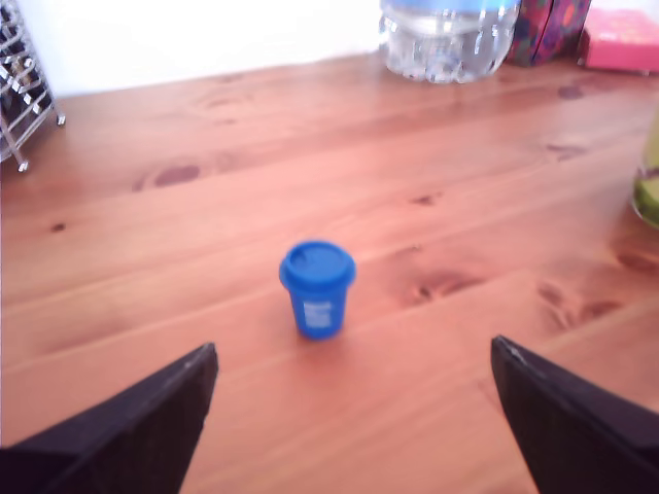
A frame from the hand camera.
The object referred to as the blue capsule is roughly 4.8 cm long.
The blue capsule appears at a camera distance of 20.7 cm.
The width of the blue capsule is 3.1 cm.
